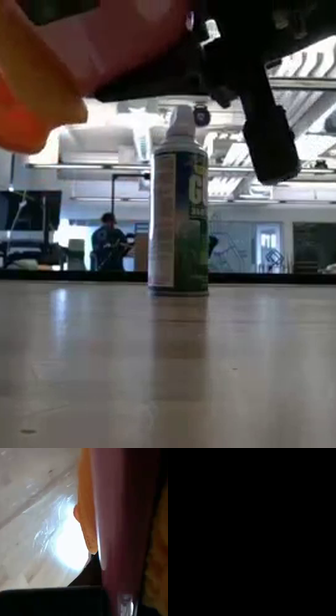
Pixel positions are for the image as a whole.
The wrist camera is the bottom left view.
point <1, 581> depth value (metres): 0.221
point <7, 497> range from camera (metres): 0.198
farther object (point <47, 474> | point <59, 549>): point <59, 549>
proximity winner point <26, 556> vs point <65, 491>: point <26, 556>
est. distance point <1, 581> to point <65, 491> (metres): 0.213
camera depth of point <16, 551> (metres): 0.237
